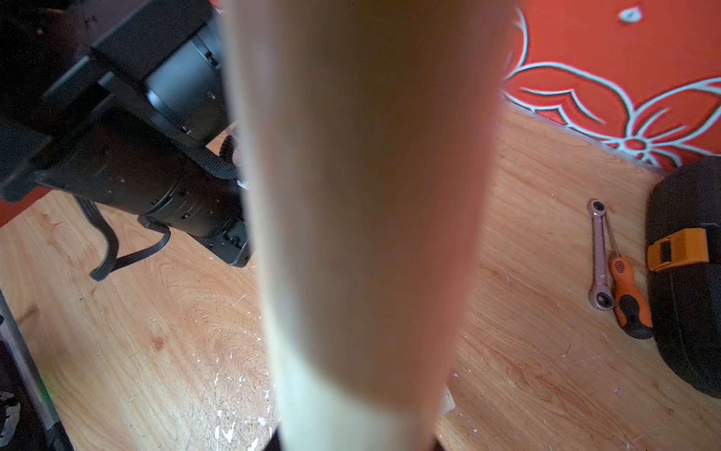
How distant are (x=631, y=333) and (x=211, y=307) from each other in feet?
1.615

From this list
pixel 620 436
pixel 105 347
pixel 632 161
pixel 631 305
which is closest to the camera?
pixel 620 436

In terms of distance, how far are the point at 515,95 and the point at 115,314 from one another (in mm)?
693

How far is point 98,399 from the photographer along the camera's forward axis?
0.971 ft

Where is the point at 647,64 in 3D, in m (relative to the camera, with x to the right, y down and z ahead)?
(0.377, -0.185, 0.322)

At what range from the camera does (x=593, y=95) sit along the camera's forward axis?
37.7 centimetres

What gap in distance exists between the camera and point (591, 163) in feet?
1.236

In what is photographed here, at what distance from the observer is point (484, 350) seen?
0.289m

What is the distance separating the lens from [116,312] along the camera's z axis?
1.103 ft

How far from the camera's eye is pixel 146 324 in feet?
1.072

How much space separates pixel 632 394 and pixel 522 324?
0.372 ft

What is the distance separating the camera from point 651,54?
0.315m

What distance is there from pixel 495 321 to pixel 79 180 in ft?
1.241

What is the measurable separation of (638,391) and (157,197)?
0.476 m

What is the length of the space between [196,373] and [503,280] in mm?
388

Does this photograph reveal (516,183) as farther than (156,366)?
Yes

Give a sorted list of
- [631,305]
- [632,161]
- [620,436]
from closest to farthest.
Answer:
1. [620,436]
2. [631,305]
3. [632,161]

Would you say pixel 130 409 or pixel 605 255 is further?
pixel 605 255

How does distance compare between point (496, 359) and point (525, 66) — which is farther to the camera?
point (525, 66)

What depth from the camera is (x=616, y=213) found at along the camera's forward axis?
344 mm

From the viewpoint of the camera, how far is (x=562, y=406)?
26.4 cm

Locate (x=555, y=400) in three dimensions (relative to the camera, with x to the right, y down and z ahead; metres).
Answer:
(0.214, 0.178, 0.266)

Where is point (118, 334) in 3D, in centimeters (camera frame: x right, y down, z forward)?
(-30.1, 13.8, 32.5)
